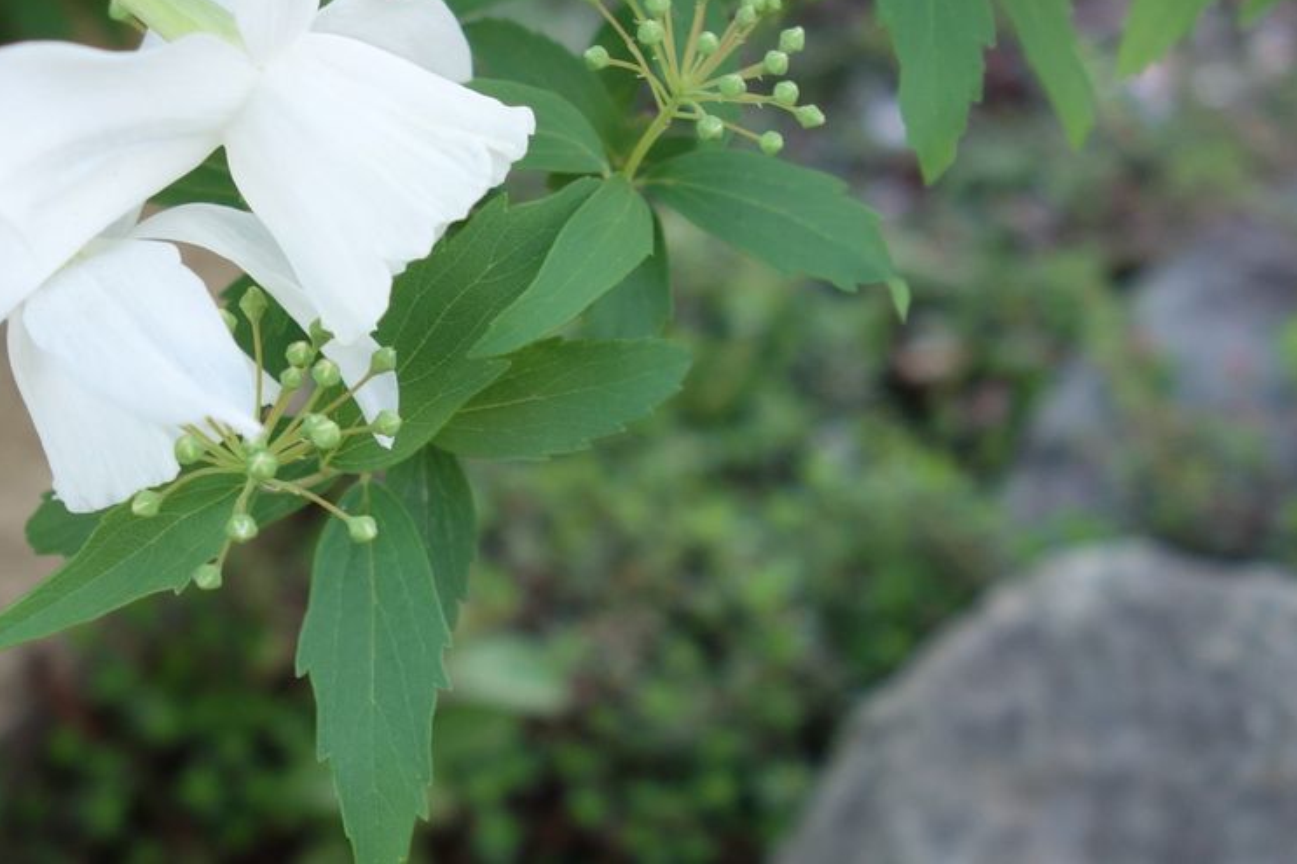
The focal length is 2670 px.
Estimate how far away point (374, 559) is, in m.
0.273
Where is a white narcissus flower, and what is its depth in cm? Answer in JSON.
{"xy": [290, 63], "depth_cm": 25.2}
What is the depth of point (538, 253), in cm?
28.0
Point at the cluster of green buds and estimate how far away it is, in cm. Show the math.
Location: (281, 435)
Endpoints: (194, 578), (379, 348)
Apparent size = √((379 - 194)² + (578 - 348)²) = 295 px
Real size ≈ 2.9 cm
Depth = focal length · real size / apparent size = 2670 · 2.9 / 295 = 26.2 cm
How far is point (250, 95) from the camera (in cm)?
25.0
